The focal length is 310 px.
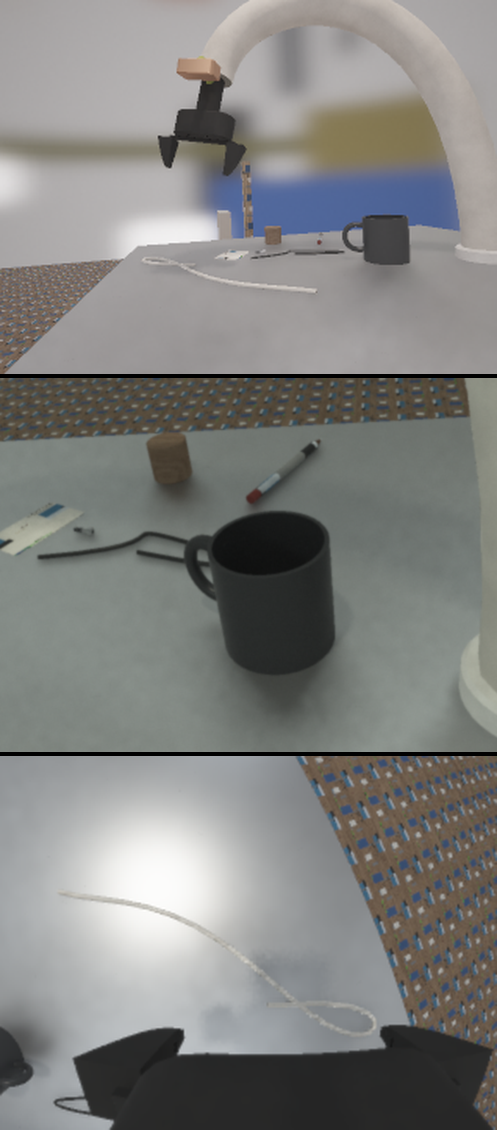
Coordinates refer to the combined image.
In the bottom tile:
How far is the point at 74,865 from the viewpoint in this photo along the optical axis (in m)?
0.291

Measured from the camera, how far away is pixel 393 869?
124.1cm

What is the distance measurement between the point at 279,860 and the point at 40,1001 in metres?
0.318

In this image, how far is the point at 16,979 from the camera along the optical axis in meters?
0.288

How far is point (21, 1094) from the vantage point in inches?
11.57

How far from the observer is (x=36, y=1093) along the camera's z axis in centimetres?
29.7

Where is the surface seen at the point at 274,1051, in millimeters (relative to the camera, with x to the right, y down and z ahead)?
(28, 123, 332)

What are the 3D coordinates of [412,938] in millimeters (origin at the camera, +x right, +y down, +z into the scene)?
(754, -15, 1273)

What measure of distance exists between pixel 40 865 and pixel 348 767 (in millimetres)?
1346

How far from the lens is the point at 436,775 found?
125.3cm

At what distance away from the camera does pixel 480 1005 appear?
1.370 m

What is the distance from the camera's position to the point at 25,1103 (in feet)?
0.967

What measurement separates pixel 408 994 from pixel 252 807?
1.292 meters

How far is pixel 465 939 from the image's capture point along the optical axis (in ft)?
4.342

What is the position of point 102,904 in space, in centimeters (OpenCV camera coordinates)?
(-15.6, -3.8, 29.8)
